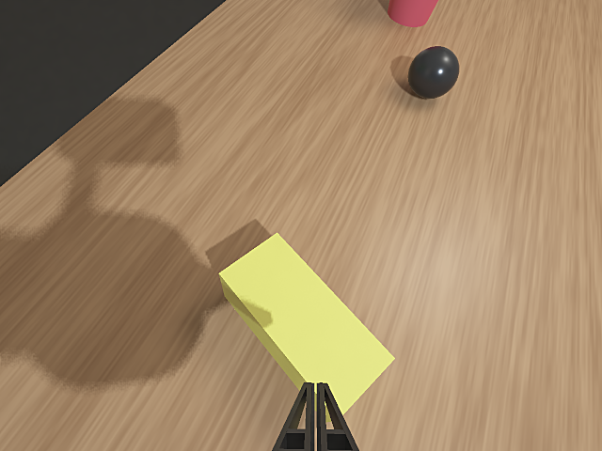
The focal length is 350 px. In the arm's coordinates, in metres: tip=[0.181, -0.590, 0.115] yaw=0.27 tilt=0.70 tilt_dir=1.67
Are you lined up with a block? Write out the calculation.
Block: at (304, 322)
Where the gripper would land, going straight down: (294, 404)
Offset right in the image ≈ 0.001 m
Offset up in the image ≈ 0.039 m
Image right, in the arm's axes = (cos(yaw), sin(yaw)) = (cos(0.27), sin(0.27)) = (0.964, 0.267)
Image up, in the arm's axes = (-sin(yaw), cos(yaw)) = (-0.267, 0.964)
Move = offset right × image right + offset up × image up = 0.001 × (0.964, 0.267) + 0.039 × (-0.267, 0.964) = (-0.009, 0.038) m
Goal = tip + move = (0.181, -0.590) + (-0.009, 0.038) = (0.172, -0.552) m
Distance to move = √((-0.009)² + 0.038²) = 0.039 m
Lined up (within 0.02 m)? 0.039 ≥ 0.02, so no
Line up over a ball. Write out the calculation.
Ball: at (434, 72)
Where the gripper would land, going straight down: (294, 404)
Offset right in the image ≈ 0.126 m
Offset up in the image ≈ 0.285 m
Image right, in the arm's axes = (cos(yaw), sin(yaw)) = (cos(0.27), sin(0.27)) = (0.964, 0.267)
Image up, in the arm's axes = (-sin(yaw), cos(yaw)) = (-0.267, 0.964)
Move = offset right × image right + offset up × image up = 0.126 × (0.964, 0.267) + 0.285 × (-0.267, 0.964) = (0.045, 0.308) m
Goal = tip + move = (0.181, -0.590) + (0.045, 0.308) = (0.226, -0.282) m
Distance to move = √(0.045² + 0.308²) = 0.311 m
Already lined up (within 0.02 m)? 0.311 ≥ 0.02, so no
